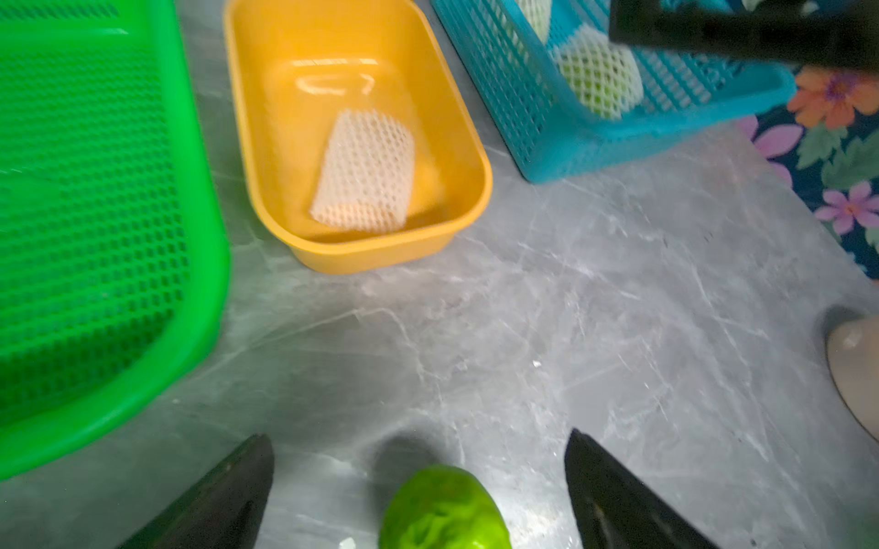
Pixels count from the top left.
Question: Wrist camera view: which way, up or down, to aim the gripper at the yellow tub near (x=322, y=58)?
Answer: up

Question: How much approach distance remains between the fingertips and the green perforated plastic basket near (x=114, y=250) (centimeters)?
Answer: 13.4cm

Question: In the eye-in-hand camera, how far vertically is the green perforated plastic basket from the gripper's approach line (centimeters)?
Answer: 0.8cm up

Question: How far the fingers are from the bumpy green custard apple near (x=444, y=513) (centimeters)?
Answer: 6.9cm

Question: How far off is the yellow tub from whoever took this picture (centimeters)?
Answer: 31.1cm

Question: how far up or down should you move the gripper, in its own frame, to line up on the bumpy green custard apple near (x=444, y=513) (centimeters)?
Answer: 6.6cm down

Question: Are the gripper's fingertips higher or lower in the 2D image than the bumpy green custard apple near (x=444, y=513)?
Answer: higher

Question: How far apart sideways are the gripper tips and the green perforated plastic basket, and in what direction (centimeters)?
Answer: 21.3cm to the left

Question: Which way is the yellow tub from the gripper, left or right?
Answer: left

